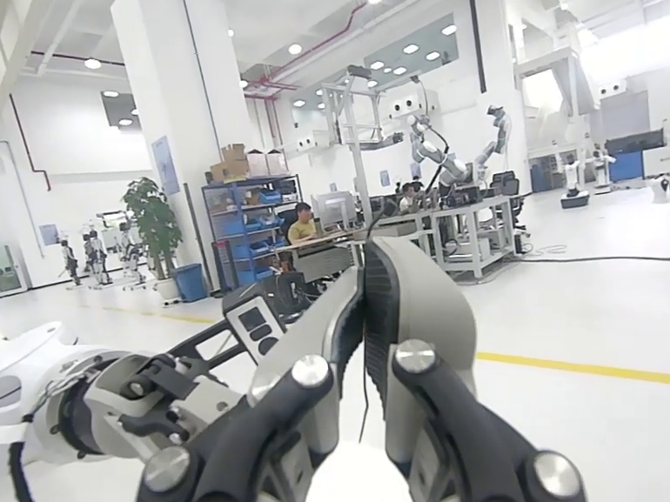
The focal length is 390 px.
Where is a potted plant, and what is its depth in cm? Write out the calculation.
Location: (156, 221)
Edges: (137, 179), (173, 271)
Apparent size = sqrt((173 - 137)^2 + (271 - 179)^2) = 99 px
Actual size ≈ 136.3 cm
Distance from the camera = focal length * actual size / apparent size = 390 * 136.3 / 99 = 536.9 cm
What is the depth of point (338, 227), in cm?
460.8
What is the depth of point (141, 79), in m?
4.968
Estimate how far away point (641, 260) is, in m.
3.580
